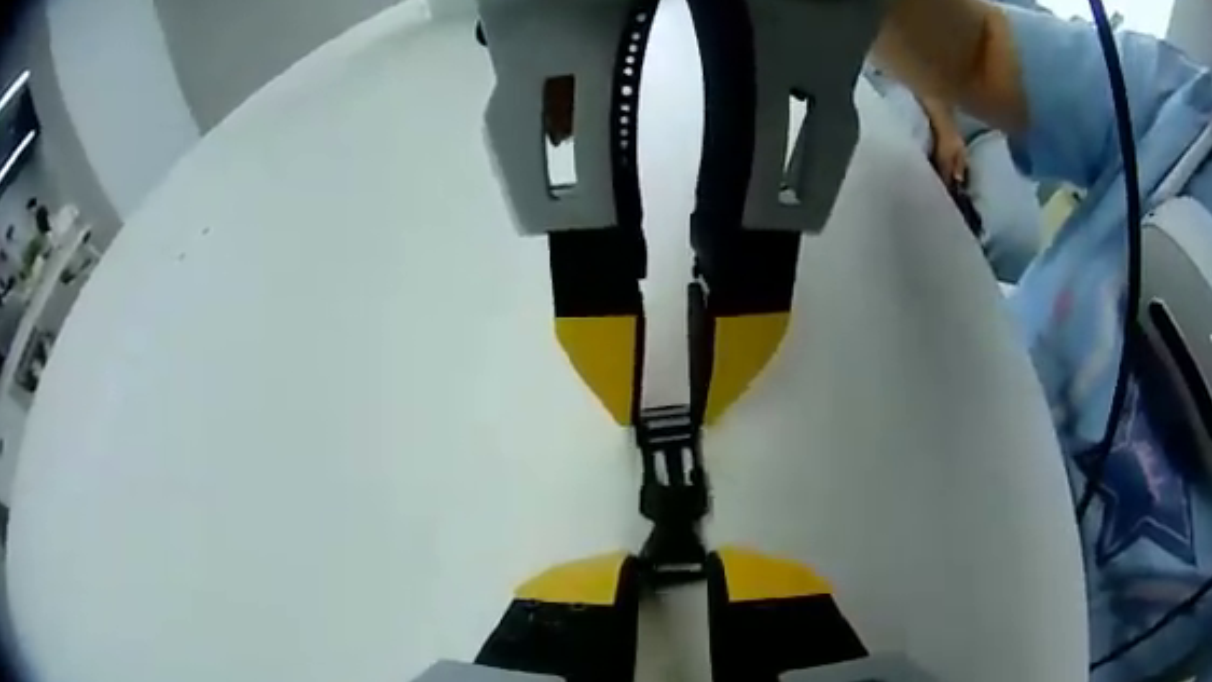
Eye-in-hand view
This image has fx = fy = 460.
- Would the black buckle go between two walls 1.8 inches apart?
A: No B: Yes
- B
